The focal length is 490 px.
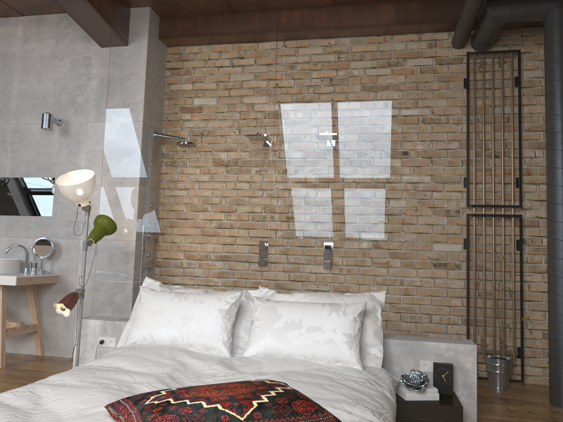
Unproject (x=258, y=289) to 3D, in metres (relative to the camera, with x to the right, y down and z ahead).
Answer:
(-0.16, 0.55, 3.38)

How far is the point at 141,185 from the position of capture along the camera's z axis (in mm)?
3861

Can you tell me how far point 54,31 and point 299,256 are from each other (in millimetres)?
3493

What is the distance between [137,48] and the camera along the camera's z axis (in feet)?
13.1

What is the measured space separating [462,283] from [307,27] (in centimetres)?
219

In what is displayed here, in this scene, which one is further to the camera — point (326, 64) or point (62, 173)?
point (62, 173)

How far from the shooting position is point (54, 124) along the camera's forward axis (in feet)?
15.7

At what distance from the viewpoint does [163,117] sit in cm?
388

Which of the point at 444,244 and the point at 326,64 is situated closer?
the point at 444,244

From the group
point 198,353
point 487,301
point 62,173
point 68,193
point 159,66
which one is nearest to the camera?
point 198,353

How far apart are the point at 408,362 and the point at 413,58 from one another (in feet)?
6.97

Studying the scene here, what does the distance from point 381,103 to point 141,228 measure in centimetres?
206

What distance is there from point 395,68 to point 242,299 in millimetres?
1985

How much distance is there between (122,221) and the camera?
3.86m

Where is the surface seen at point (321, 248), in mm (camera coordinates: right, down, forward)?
(293, 269, 3533)

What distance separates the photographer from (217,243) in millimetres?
3690

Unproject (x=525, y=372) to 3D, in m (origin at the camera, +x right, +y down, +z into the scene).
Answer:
(2.07, 1.37, 4.14)

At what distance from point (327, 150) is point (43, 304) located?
3.11 meters

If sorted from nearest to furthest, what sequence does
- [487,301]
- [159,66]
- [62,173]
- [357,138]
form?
[357,138] < [159,66] < [487,301] < [62,173]

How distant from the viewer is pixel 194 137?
3.81 metres

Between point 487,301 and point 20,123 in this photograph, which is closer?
point 487,301

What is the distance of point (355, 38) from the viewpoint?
11.9ft

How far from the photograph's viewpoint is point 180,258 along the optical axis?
147 inches
